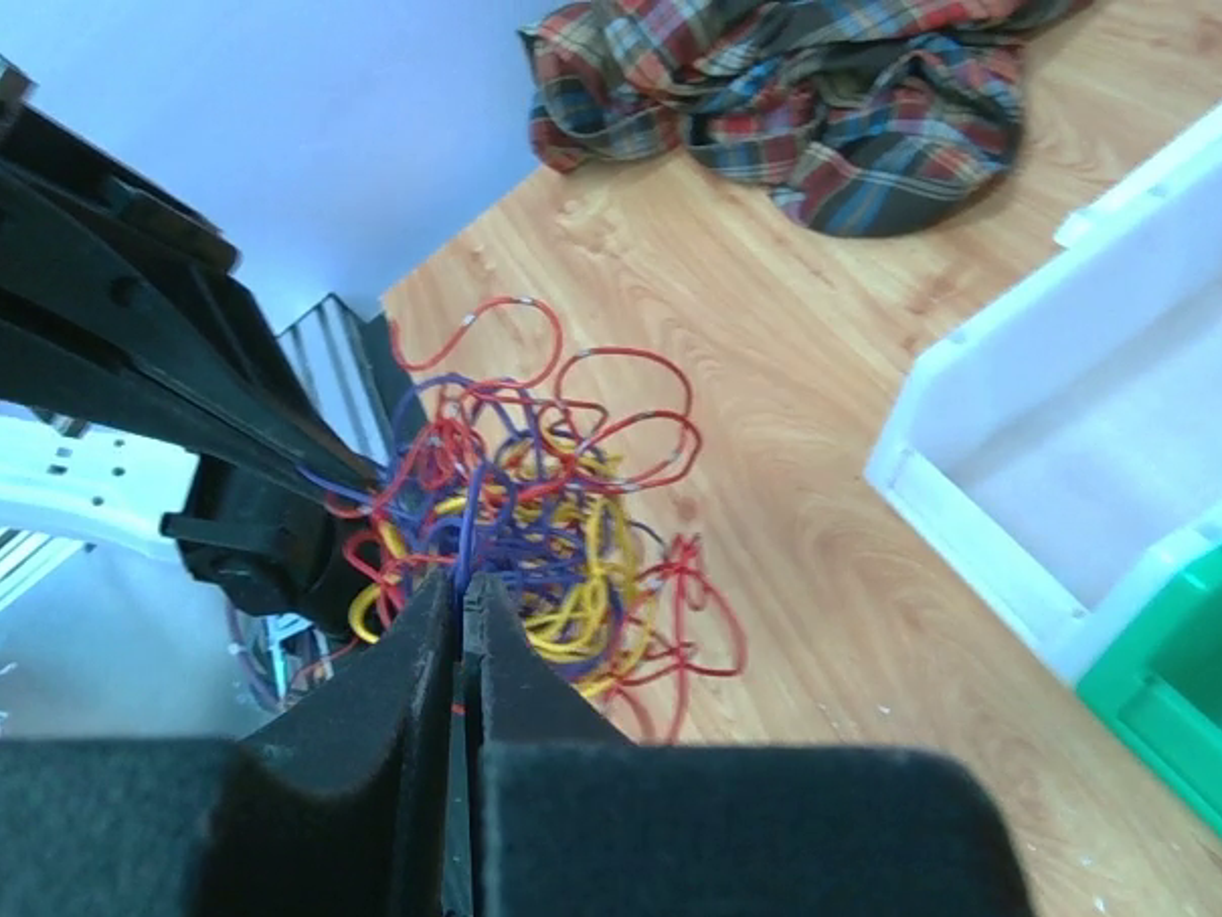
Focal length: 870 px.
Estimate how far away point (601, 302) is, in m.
0.575
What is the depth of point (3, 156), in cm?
19.9
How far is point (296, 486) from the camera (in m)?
0.242
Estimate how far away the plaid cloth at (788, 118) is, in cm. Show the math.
Physical size ≈ 29.8 cm
Opposite edges: (533, 118), (1020, 118)
Size in pixels = 1020 - 533 = 487 px
Distance = focal length * physical size / size in pixels = 870 * 29.8 / 487 = 53.2 cm
